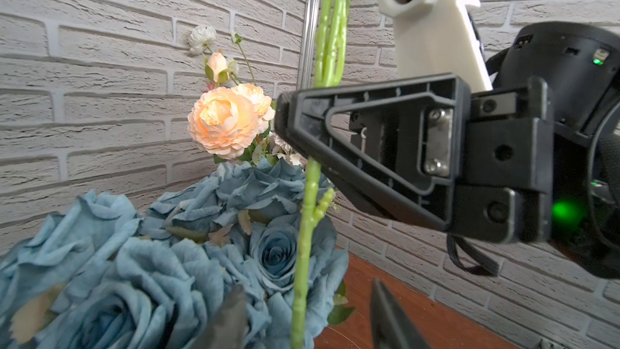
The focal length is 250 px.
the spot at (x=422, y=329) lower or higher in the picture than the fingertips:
lower
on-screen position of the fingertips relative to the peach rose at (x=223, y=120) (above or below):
below
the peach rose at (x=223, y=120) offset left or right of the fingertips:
left 9cm
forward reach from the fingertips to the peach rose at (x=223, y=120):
21cm
